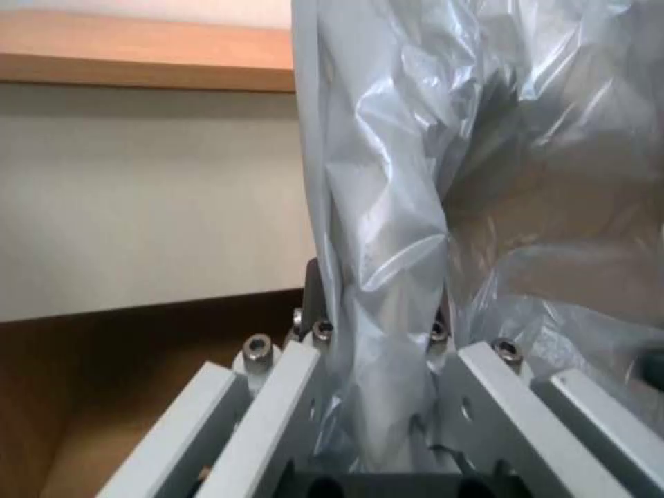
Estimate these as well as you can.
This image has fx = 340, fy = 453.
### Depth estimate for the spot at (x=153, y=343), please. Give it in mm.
about 591 millimeters

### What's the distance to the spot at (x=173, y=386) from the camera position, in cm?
about 53.0 centimeters

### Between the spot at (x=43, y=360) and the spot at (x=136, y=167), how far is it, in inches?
about 12.6 inches

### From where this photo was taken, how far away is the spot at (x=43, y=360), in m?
about 0.427 meters

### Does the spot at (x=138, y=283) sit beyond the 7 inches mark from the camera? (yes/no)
yes

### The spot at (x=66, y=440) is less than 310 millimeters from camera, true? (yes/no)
no

